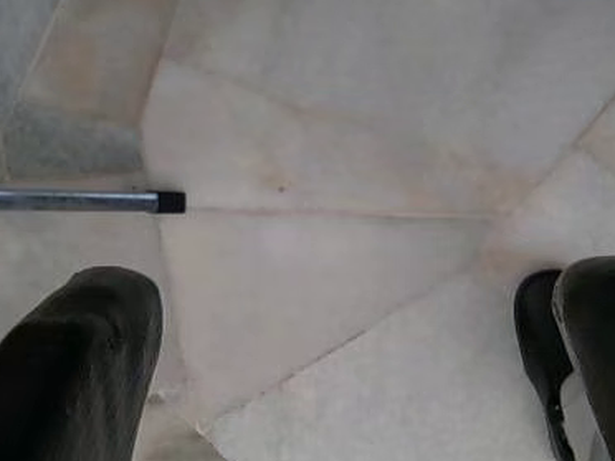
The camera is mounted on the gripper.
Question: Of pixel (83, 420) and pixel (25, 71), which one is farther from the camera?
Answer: Pixel (25, 71).

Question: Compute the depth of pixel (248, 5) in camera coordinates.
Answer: Around 67.5 centimeters.

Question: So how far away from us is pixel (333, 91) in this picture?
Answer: Around 65.9 centimeters.

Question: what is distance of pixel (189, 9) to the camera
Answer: Around 69.1 centimeters.

